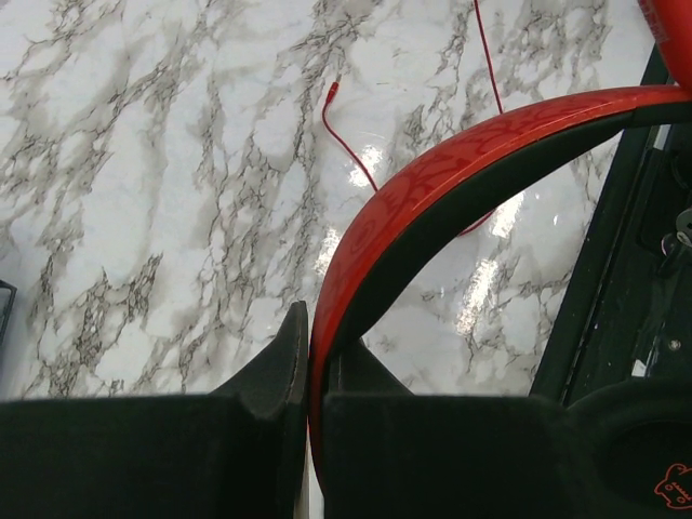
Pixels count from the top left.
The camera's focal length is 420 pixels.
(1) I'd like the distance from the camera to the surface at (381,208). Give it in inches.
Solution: 4.1in.
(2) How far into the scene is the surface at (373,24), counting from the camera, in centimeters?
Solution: 46.5cm.
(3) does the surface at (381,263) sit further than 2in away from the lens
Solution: Yes.
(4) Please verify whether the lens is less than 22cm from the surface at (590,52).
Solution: No.
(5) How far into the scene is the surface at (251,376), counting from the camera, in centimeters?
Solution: 8.6cm.
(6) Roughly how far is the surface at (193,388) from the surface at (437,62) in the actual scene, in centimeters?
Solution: 41.9cm.
